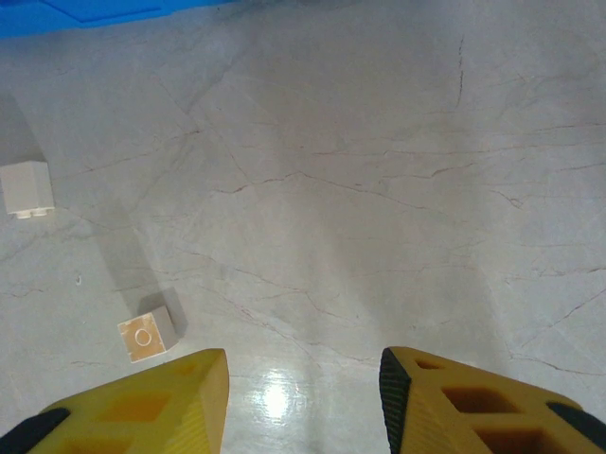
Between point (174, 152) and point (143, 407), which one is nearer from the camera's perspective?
point (143, 407)

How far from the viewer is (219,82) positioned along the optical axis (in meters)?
0.271

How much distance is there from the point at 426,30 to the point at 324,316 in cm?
20.5

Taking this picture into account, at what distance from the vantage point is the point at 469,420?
0.059 m

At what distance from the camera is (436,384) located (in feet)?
0.229

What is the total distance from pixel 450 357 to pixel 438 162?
0.437 feet

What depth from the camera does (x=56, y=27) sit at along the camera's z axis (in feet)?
0.870

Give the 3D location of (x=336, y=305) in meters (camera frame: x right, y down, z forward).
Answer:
(0.027, 0.055, 0.265)

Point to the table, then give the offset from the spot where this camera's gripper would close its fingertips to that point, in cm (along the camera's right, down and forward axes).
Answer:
[379, 189], offset (5.4, -6.2, 16.1)

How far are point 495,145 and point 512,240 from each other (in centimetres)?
6.3

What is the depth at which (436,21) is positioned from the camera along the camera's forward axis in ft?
0.786

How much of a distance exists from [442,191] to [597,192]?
91mm

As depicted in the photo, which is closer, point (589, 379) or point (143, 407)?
point (143, 407)

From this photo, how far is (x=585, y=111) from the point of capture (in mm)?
227

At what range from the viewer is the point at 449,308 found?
251 millimetres

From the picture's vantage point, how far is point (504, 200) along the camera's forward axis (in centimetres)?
23.9

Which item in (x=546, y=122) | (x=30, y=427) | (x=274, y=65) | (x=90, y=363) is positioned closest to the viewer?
(x=30, y=427)

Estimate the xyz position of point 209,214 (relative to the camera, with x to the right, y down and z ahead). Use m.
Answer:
(-0.067, -0.011, 0.279)
